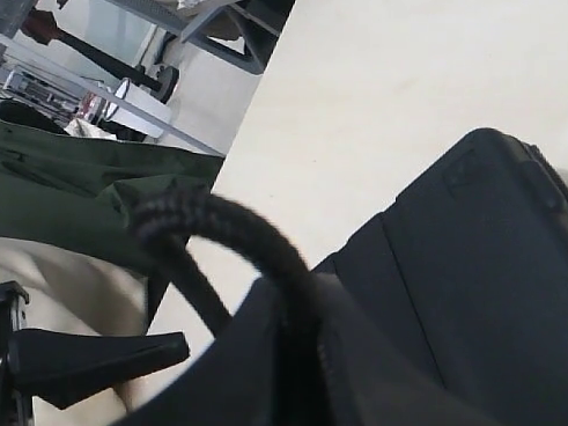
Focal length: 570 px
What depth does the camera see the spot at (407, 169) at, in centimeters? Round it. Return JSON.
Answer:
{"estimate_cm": 39}
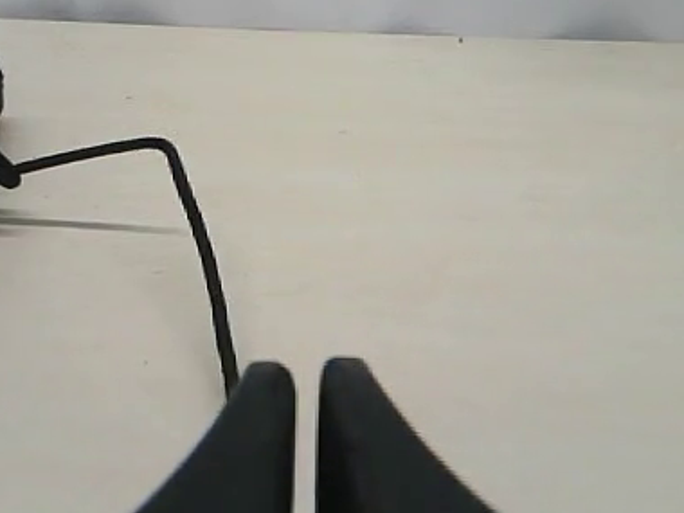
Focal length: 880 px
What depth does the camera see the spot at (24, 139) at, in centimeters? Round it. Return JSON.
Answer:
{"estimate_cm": 54}
